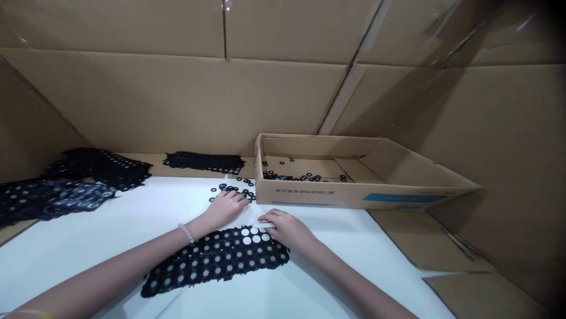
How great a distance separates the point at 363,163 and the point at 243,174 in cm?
50.9

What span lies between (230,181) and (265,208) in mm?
167

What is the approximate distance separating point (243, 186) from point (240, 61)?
49.4 cm

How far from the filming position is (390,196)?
41.5 cm

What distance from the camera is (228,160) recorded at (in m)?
0.567

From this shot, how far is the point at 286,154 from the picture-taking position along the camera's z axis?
62.9cm

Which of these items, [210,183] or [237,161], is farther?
[237,161]

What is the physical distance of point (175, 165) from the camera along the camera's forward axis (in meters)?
0.478

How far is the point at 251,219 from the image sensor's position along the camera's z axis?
36.0 centimetres

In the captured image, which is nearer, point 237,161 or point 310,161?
point 237,161

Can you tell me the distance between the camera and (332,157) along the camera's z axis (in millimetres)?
682

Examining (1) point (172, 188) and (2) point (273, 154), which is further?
(2) point (273, 154)

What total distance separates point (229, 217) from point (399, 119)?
723mm

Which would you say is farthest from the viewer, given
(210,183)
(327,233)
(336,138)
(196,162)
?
(336,138)

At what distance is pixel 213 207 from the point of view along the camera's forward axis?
312 mm

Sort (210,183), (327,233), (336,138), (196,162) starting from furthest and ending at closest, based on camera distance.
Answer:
(336,138) > (196,162) > (210,183) > (327,233)

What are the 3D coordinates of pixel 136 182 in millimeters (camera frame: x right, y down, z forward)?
(-480, 102, 363)

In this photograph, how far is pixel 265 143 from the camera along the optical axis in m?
0.566

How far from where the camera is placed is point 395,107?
1.953 ft

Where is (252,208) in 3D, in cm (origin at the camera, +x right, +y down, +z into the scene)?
(-8.7, 18.7, 39.4)

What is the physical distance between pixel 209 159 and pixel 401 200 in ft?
2.037

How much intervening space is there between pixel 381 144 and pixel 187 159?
0.786m

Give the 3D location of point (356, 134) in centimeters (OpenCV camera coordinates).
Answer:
(29.7, -13.8, 68.0)
